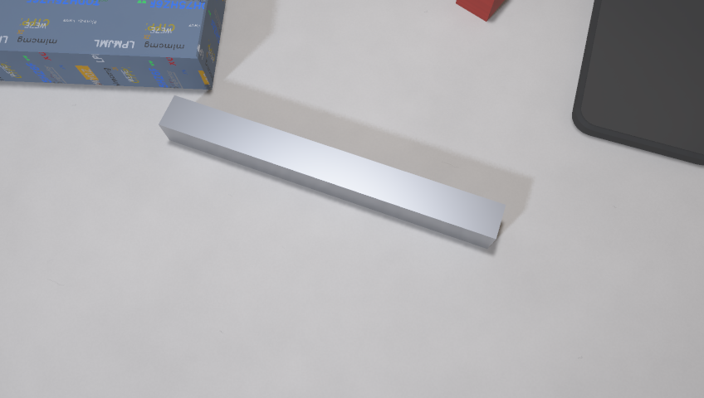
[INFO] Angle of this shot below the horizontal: 70 deg
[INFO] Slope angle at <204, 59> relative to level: 90 deg
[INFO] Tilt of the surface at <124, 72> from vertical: 0 deg
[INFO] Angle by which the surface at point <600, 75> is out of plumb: 90 deg
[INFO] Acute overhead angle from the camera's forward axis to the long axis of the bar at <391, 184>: 70 deg
